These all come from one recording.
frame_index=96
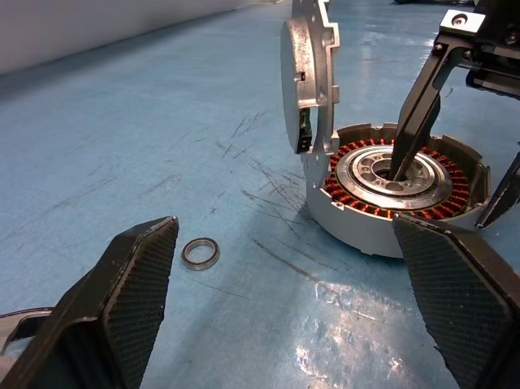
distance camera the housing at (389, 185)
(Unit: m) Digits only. 0.167
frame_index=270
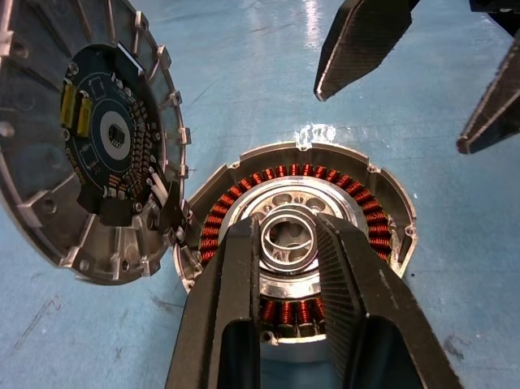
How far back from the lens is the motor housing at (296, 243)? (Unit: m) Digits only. 0.129
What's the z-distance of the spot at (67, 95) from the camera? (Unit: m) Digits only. 0.080
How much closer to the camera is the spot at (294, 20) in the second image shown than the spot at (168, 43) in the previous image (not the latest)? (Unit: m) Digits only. 0.166
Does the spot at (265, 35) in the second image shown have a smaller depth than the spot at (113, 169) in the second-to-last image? No
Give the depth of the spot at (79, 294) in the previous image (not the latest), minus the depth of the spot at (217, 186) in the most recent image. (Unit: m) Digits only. -0.090
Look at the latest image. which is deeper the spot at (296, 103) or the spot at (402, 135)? spot at (296, 103)
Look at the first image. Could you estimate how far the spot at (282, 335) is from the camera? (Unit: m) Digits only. 0.135
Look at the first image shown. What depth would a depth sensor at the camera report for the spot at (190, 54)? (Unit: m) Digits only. 0.462
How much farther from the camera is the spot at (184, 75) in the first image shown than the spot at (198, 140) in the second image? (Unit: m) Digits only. 0.163
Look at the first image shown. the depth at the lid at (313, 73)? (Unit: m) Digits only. 0.117
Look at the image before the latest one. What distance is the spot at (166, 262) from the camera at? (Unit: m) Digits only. 0.094
